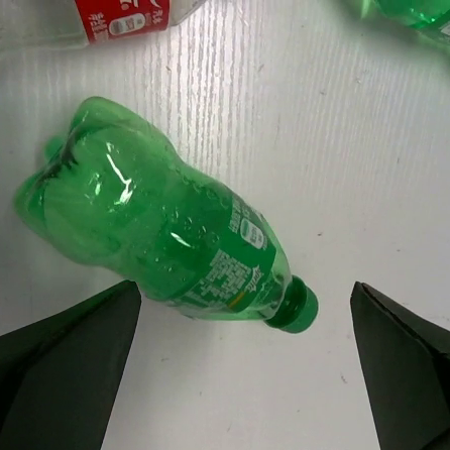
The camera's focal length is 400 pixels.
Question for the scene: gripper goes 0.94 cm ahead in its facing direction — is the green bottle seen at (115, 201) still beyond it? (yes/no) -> Yes
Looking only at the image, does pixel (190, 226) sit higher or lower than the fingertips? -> Higher
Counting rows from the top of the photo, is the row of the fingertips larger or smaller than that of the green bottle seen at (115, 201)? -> Larger
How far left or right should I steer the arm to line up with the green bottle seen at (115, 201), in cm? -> Left by 4.7 cm
